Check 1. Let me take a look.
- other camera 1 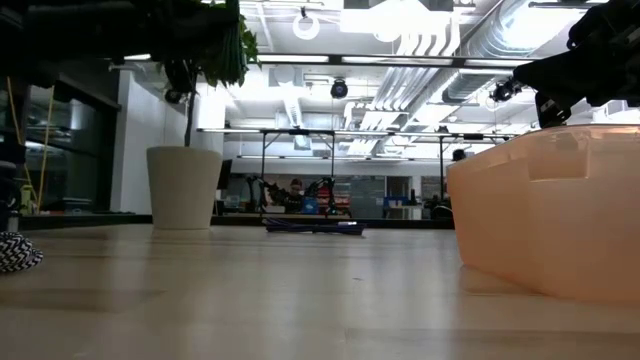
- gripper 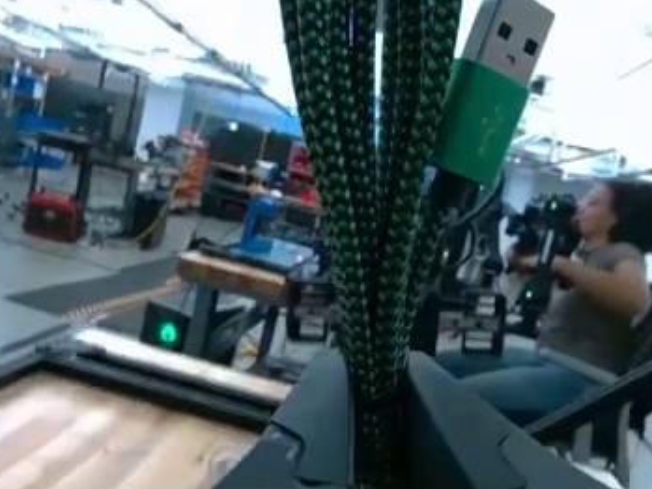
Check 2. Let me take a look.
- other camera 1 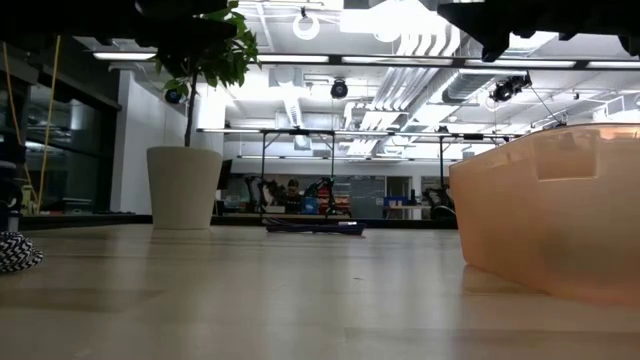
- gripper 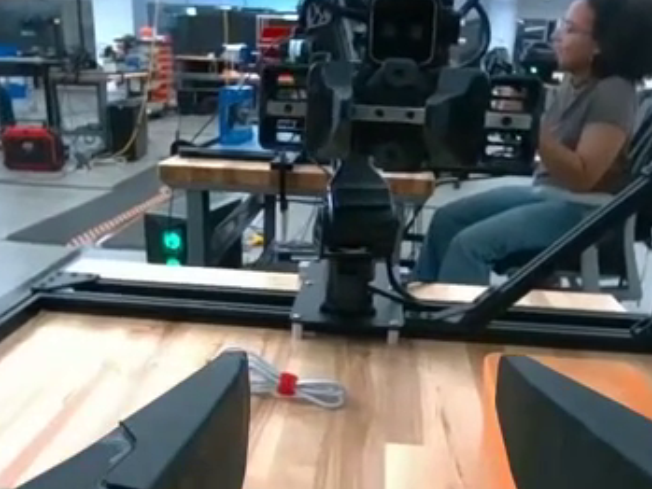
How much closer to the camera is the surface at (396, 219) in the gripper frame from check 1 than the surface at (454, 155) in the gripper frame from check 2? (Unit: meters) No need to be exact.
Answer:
0.3
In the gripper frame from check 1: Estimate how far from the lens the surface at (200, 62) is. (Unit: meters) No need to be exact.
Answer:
5.3
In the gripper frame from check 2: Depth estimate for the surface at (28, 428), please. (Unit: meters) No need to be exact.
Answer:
0.5
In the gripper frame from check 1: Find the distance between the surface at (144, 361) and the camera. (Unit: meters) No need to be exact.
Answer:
0.8
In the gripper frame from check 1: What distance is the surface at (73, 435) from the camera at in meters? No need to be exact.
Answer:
0.6
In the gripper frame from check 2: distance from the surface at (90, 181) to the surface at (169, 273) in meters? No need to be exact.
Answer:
4.7
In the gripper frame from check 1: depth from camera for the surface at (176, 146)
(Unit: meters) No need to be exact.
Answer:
5.4
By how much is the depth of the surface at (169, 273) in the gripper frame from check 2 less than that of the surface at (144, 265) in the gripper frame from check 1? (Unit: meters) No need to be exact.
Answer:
4.4
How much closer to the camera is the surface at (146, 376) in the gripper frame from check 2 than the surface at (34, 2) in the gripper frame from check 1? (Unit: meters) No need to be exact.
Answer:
4.7
